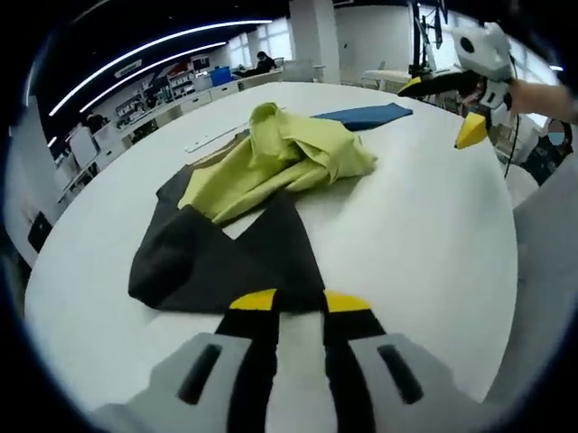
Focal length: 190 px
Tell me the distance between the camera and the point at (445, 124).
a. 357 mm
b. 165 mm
a
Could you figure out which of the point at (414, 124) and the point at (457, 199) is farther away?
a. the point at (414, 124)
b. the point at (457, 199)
a
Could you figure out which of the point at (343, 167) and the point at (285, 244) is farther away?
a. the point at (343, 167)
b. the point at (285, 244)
a
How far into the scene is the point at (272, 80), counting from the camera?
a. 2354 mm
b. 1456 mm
a
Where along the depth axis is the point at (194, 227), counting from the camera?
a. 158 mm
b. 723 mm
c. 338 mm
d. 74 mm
a
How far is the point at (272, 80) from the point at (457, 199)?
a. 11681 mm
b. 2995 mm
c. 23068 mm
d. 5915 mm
b
